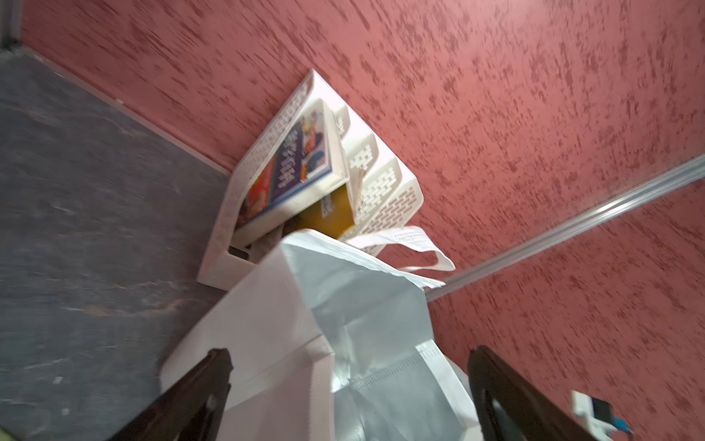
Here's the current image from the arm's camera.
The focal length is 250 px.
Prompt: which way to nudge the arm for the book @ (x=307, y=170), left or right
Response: left

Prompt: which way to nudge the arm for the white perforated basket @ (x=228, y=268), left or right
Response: left

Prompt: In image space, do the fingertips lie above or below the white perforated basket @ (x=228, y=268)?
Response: below

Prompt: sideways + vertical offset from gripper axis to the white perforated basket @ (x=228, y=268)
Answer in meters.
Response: 0.176m left / 0.136m down

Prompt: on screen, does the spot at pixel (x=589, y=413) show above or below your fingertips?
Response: below

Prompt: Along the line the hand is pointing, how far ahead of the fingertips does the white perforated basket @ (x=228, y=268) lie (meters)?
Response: 0.229m

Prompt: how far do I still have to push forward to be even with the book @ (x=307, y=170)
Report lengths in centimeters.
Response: 28.9cm

